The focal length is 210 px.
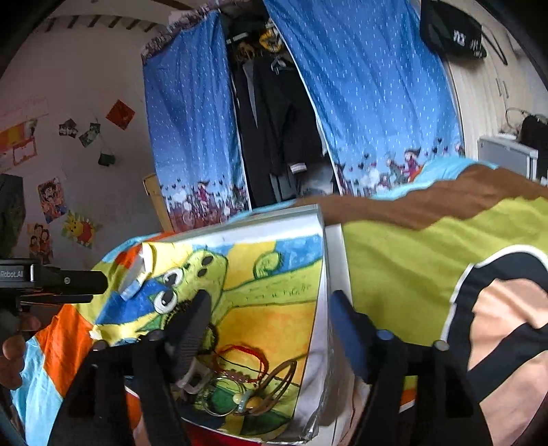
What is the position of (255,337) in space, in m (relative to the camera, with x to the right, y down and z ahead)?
(-0.016, 0.101, 0.200)

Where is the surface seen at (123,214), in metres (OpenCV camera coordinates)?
(-1.566, -0.261, 1.842)

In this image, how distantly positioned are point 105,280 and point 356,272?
0.795 feet

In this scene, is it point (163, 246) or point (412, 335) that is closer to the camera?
point (412, 335)

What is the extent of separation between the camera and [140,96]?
72.98 inches

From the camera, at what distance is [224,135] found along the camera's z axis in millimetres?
891

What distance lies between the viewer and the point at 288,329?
193 millimetres

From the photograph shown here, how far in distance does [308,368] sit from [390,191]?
377 millimetres

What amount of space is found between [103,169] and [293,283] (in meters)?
2.34

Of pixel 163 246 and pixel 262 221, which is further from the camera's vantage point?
pixel 163 246

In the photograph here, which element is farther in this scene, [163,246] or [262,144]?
[262,144]

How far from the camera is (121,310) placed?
29.3 centimetres

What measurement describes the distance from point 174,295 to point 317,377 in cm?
23.9

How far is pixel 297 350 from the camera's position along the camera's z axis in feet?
0.57

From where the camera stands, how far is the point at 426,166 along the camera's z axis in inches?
16.72

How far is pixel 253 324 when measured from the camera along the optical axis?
0.21m

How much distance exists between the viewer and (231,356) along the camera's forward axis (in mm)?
193

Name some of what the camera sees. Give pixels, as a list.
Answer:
- red cord bracelet (244,360)
